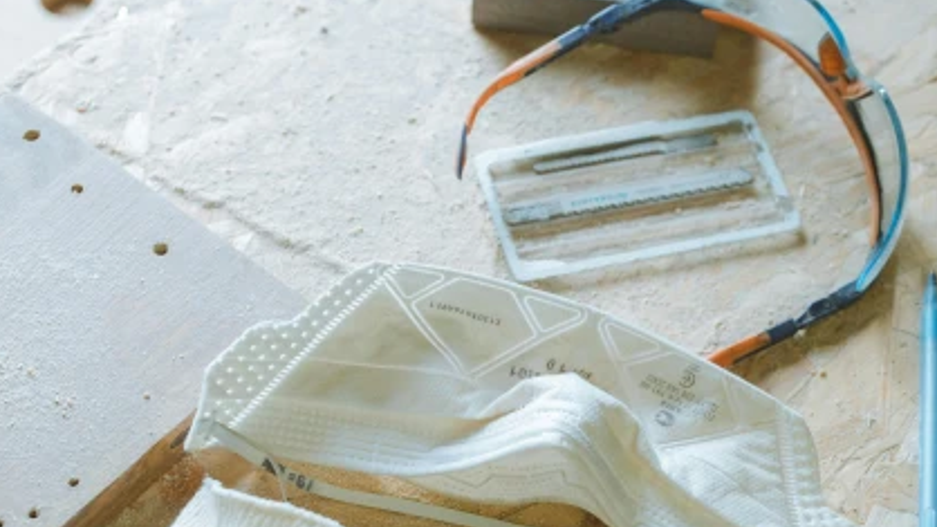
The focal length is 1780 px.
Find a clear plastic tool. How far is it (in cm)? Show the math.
Position in the image: (635, 193)
Opposite edges: (492, 211), (781, 176)
Size in pixels = √((781 − 492)² + (211 − 176)²) = 291 px
True size ≈ 10.5 cm
Distance = focal length × true size ÷ size in pixels = 1780 × 10.5 ÷ 291 = 64.2 cm
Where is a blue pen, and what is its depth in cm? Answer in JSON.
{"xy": [926, 496], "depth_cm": 59.1}
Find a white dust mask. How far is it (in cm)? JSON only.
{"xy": [545, 438], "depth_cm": 55.9}
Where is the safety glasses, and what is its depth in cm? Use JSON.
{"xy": [805, 50], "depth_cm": 68.2}
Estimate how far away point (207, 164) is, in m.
0.627
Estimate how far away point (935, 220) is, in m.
0.652
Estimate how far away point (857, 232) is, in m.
0.644
